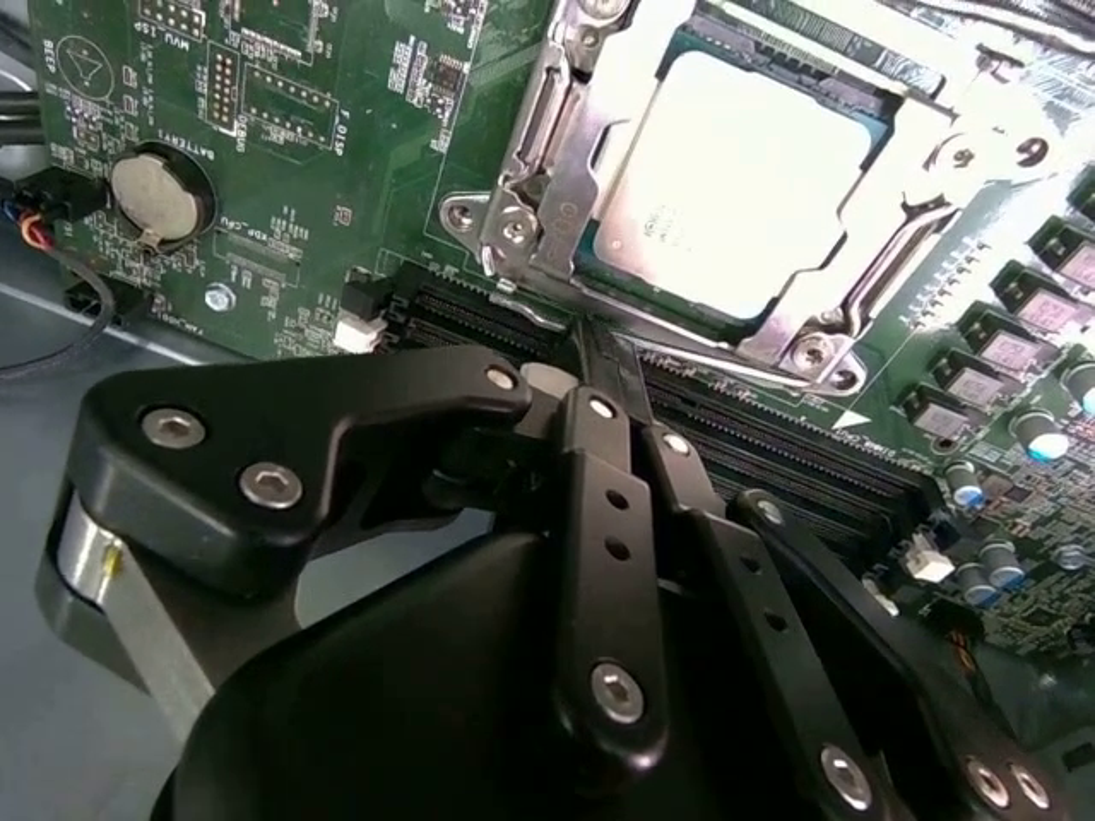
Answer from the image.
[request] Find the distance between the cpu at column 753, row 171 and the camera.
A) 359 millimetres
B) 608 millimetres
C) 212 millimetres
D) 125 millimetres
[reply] D
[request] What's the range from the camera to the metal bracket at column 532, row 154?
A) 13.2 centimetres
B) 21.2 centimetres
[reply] A
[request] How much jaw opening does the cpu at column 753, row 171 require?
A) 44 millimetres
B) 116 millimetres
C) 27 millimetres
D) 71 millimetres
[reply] A
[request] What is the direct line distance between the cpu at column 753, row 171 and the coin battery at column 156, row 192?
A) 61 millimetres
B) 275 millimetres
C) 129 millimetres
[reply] C
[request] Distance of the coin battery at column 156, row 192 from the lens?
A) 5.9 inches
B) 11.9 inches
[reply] A
